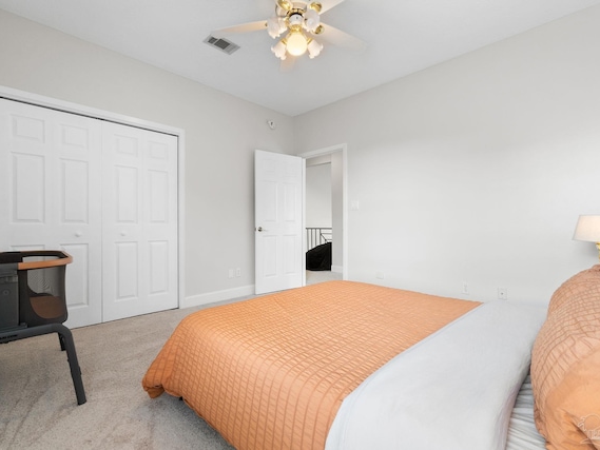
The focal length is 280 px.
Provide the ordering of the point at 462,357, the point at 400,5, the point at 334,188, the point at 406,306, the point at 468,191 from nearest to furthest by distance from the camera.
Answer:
the point at 462,357 < the point at 406,306 < the point at 400,5 < the point at 468,191 < the point at 334,188

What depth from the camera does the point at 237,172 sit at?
153 inches

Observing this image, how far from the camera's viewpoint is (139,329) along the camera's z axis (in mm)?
2670

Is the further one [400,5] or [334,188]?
[334,188]

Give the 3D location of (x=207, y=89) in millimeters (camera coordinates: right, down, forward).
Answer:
(-1187, -1735, 3590)

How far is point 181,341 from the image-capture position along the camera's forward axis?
4.58ft

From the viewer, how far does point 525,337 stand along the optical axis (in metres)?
1.06

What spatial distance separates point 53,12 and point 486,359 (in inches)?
147

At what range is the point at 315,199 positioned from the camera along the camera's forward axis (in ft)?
27.8

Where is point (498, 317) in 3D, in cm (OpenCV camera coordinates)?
(91, 43, 130)

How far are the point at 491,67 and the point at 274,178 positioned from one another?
9.18ft

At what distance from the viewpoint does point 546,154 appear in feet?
8.16

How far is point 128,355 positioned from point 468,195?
3.39 meters

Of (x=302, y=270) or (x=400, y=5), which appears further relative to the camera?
(x=302, y=270)

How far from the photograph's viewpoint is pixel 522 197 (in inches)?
102

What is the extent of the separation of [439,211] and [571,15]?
192 centimetres

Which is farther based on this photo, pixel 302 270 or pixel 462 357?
pixel 302 270

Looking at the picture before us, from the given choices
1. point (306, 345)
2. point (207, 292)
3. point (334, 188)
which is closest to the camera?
point (306, 345)

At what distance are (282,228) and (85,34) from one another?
3.00 metres

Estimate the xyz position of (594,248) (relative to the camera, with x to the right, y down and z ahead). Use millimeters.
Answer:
(2389, 188, 2298)

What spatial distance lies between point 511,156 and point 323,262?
162 inches

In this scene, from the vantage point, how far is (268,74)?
10.8ft

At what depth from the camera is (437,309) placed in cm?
160
